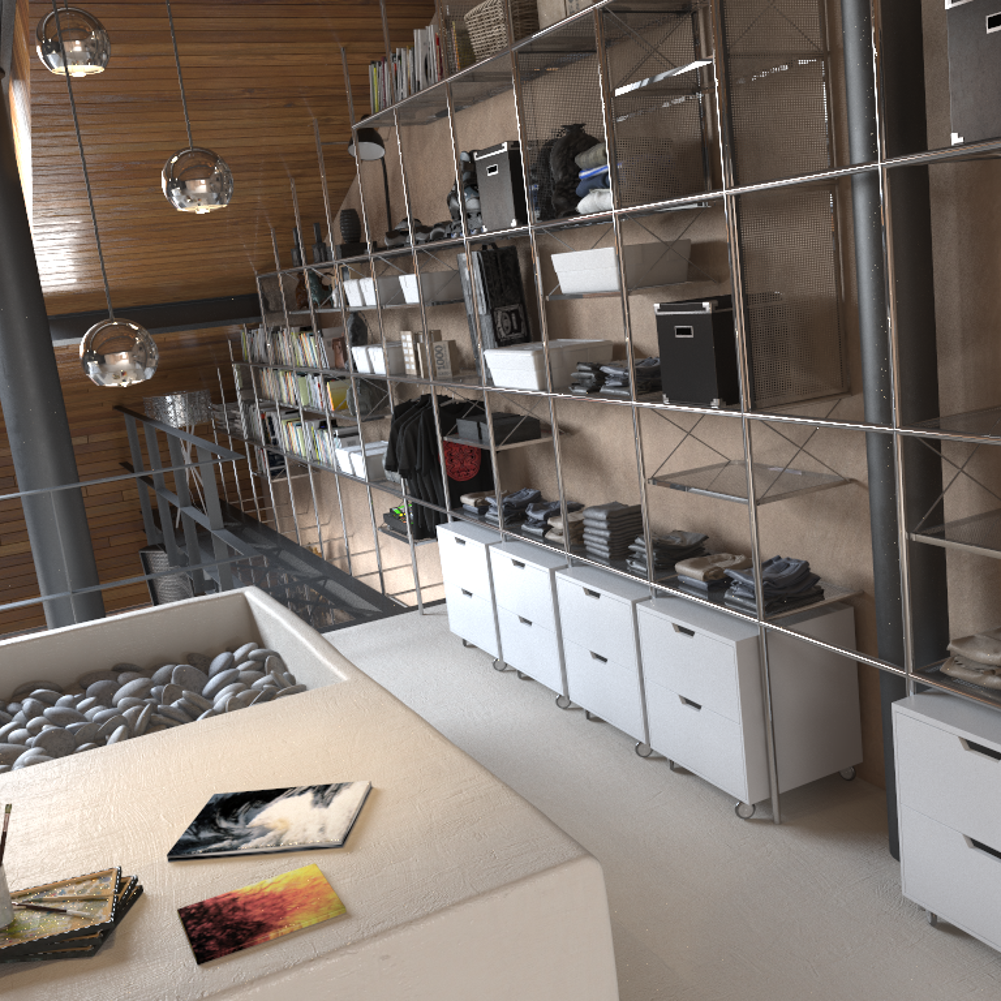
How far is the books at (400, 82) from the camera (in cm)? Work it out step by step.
Endpoints: (392, 59), (392, 104)
Actual size ≈ 19.4 cm
Apparent size = 104 - 59 = 45 px
Focal length ≈ 1160 px
Distance = focal length × actual size / apparent size = 1160 × 19.4 / 45 = 500.1 cm
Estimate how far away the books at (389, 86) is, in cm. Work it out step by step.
Endpoints: (389, 61), (389, 105)
Actual size ≈ 19.3 cm
Apparent size = 105 - 61 = 44 px
Distance = focal length × actual size / apparent size = 1160 × 19.3 / 44 = 508.8 cm
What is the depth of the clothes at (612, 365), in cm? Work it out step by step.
Endpoints: (578, 370), (648, 368)
Actual size ≈ 24.3 cm
Apparent size = √((648 - 578)² + (370 - 368)²) = 70 px
Distance = focal length × actual size / apparent size = 1160 × 24.3 / 70 = 402.7 cm
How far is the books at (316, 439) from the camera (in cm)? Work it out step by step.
Endpoints: (315, 420), (320, 463)
Actual size ≈ 27.0 cm
Apparent size = √((320 - 315)² + (463 - 420)²) = 43 px
Distance = focal length × actual size / apparent size = 1160 × 27.0 / 43 = 728.4 cm
